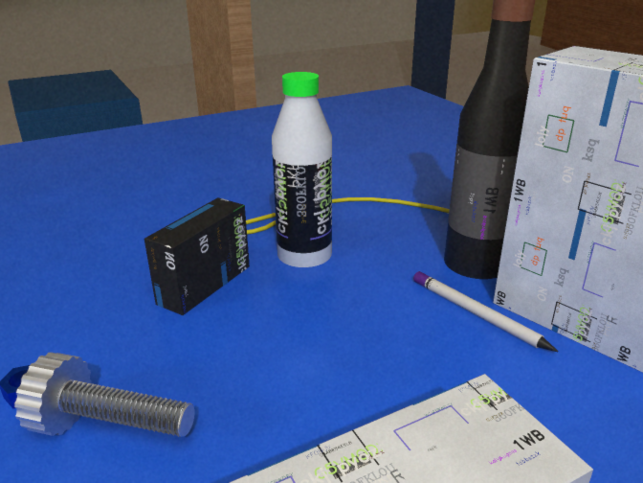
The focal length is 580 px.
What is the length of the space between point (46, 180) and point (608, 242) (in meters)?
0.628

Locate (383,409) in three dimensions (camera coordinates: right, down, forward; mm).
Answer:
(40, 110, 379)

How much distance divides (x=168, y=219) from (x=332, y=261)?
194 mm

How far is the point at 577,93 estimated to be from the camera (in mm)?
373

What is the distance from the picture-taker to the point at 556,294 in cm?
43.5

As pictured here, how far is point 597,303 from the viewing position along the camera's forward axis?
413 millimetres

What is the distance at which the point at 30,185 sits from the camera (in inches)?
27.71

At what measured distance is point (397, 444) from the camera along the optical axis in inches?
10.46

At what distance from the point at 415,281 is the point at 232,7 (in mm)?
1761

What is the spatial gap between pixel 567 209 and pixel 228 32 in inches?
73.17

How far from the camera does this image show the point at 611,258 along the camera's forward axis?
1.293ft

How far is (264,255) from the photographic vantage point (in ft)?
1.818

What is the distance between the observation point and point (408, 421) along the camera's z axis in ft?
0.912

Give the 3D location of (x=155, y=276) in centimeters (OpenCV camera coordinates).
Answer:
(-13.3, 2.8, 46.6)

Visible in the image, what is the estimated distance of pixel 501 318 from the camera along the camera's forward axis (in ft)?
1.470

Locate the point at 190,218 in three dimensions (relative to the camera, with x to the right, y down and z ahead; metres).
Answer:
(-0.108, -0.019, 0.480)

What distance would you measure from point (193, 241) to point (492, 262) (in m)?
0.255

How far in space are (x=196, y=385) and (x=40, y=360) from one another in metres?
0.100
